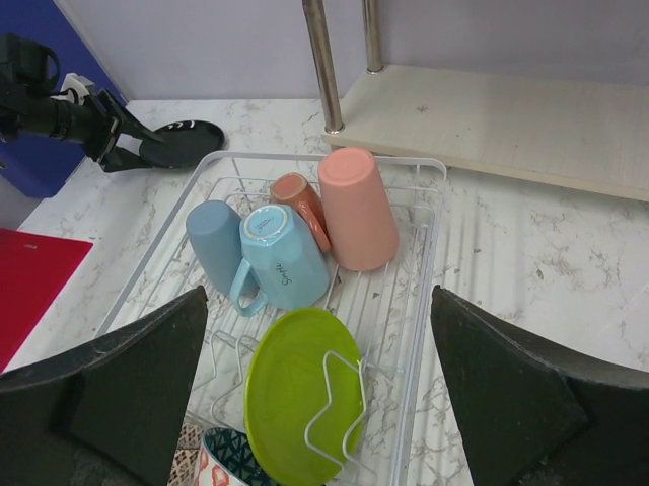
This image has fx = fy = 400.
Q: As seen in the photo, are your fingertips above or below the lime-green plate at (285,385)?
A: above
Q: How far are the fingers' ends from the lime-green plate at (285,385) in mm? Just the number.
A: 213
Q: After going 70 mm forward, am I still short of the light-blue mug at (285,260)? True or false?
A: true
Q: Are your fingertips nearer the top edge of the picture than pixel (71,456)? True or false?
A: true
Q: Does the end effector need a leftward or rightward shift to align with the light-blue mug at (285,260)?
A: left
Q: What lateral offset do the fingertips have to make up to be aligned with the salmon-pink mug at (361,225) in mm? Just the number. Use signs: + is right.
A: 45
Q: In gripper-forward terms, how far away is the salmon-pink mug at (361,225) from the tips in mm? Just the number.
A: 212
